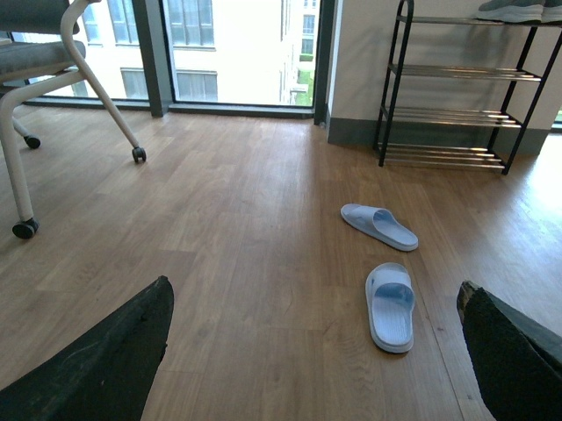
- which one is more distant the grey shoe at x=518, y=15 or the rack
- the rack
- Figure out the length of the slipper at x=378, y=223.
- 22.6 centimeters
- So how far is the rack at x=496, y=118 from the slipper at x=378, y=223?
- 80.4 centimeters
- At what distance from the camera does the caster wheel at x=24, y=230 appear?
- 91.7 centimeters
